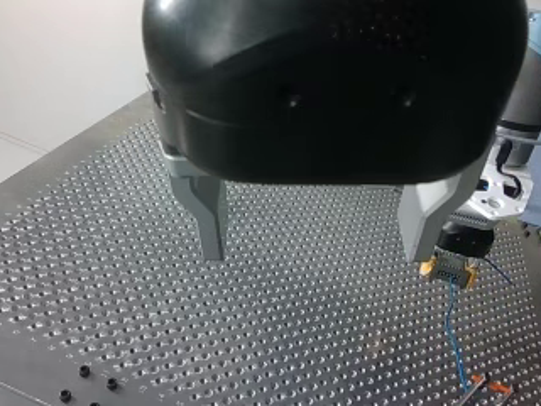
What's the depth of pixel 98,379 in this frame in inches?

Approximately 19.6 inches

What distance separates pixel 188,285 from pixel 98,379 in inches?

Approximately 6.5 inches

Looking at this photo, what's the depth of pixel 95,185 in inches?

Approximately 29.2 inches

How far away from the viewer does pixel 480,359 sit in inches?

Approximately 26.0 inches

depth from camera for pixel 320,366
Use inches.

Approximately 22.9 inches

